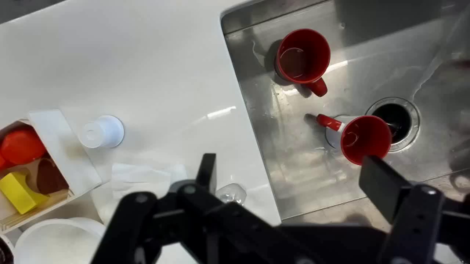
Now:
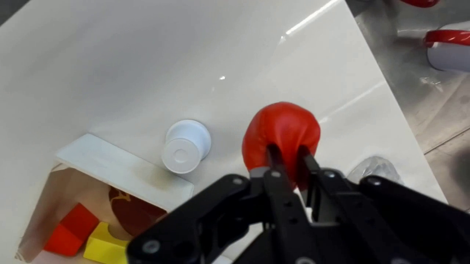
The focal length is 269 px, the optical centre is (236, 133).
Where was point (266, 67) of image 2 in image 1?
[174, 97]
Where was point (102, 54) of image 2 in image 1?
[70, 56]
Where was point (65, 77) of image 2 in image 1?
[40, 62]
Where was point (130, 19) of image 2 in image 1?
[95, 40]
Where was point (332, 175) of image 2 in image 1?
on the gripper
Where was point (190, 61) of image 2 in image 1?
[125, 78]
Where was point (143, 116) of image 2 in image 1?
[82, 104]
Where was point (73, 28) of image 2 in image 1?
[57, 35]
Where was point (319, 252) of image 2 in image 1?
on the gripper
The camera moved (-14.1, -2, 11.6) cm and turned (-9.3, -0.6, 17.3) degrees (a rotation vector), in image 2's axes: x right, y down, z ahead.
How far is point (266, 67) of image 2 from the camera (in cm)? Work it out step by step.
Match in image 1: (174, 97)
Lens distortion: small
With the camera's turn undone = (174, 97) rotated by (9.3, 0.6, -17.3) degrees = (160, 73)
Parallax in x = 160 - 266 = -106 px
Pixels from centre = 160 - 236 = -76 px
Depth = (focal length · move right - pixels from centre · move ahead) / parallax = (269 · (-14.1) - (-76) · 11.6) / (-106) = (-3792.9 - (-881.6)) / (-106) = -2911.3 / (-106) = 27.5 cm
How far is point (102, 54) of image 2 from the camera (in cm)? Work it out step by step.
Match in image 1: (70, 56)
Lens distortion: small
With the camera's turn undone = (70, 56) rotated by (9.3, 0.6, -17.3) degrees = (44, 64)
Parallax in x = 44 - 102 = -58 px
Pixels from centre = 44 - 236 = -192 px
Depth = (focal length · move right - pixels from centre · move ahead) / parallax = (269 · (-14.1) - (-192) · 11.6) / (-58) = (-3792.9 - (-2227.2)) / (-58) = -1565.7 / (-58) = 27.0 cm
